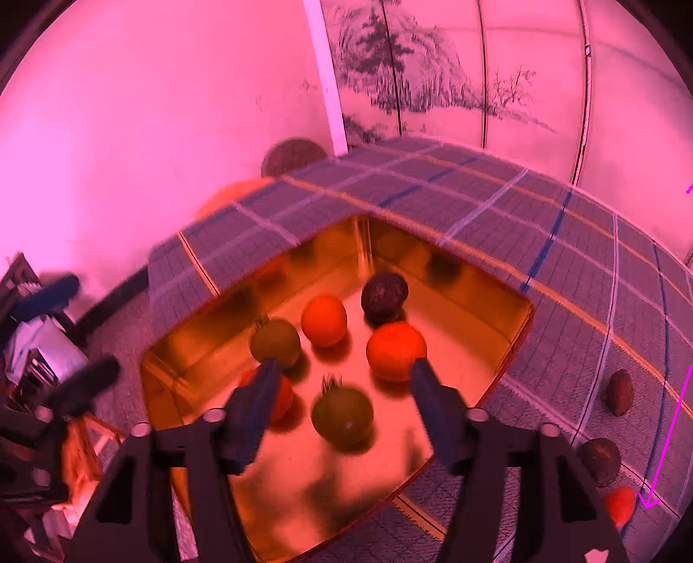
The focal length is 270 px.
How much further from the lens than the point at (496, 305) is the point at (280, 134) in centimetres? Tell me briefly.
125.2 cm behind.

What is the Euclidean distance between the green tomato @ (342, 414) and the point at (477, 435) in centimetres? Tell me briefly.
About 8.1 cm apart.

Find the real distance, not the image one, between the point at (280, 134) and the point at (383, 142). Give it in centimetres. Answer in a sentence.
My estimate is 119.1 cm.

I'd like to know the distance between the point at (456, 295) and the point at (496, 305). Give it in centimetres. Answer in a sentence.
It's about 3.8 cm.

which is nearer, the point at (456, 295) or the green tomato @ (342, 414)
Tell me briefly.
The green tomato @ (342, 414), it seems.

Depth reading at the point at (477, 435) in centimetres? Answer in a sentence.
That's 6.3 cm.

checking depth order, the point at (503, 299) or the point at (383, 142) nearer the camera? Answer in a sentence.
The point at (503, 299) is closer.

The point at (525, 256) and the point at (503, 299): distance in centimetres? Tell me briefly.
About 12.4 cm apart.

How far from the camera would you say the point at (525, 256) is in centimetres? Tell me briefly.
About 23.8 cm.

